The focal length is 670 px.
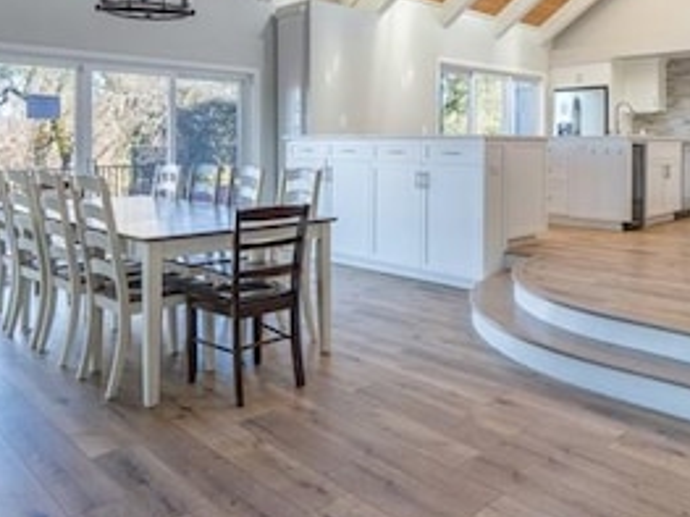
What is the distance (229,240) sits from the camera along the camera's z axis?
3.41 m

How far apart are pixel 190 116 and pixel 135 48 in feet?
2.88

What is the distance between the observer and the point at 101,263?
3569 millimetres

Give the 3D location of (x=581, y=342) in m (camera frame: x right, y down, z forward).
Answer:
(1.23, 0.41, 3.45)

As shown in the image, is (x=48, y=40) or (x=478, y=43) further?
(x=478, y=43)

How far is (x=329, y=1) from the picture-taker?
23.7ft

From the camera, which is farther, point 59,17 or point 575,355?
point 59,17

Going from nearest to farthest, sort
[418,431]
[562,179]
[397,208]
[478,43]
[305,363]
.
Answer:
[418,431], [305,363], [397,208], [562,179], [478,43]

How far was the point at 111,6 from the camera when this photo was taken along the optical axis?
3.95m

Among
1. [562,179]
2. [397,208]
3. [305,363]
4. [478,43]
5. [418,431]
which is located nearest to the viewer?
[418,431]

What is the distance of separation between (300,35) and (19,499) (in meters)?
5.18

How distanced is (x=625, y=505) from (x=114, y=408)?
217cm

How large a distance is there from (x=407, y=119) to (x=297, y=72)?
5.54 ft

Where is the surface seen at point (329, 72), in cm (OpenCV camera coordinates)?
(-15, -198, 677)

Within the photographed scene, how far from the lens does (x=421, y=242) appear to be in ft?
17.9

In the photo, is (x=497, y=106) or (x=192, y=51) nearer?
(x=192, y=51)

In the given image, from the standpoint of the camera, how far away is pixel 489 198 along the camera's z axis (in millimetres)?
4951

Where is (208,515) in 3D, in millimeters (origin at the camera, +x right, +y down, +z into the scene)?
(-419, 793, 2348)

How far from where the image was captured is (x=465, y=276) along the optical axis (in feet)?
16.9

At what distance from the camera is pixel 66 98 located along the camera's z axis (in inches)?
231

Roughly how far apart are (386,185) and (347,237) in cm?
76

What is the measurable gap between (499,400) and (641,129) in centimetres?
740

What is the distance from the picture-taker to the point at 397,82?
755 cm
